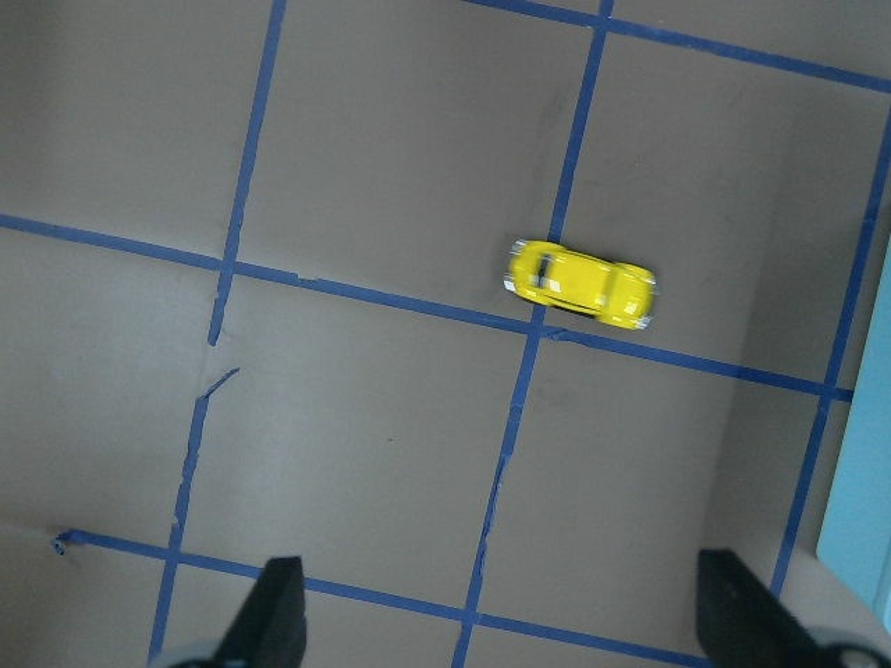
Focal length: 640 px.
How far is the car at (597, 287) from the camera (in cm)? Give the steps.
True size ≈ 11.3 cm
Edge pixels: (510, 263), (652, 303)
Size in the image = √((652 − 510)² + (303 − 263)²) = 148 px
Depth = focal length × true size / size in the image = 640 × 11.3 / 148 = 48.9 cm
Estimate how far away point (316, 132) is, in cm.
50.0
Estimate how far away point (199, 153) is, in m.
0.501
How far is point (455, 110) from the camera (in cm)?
49.9
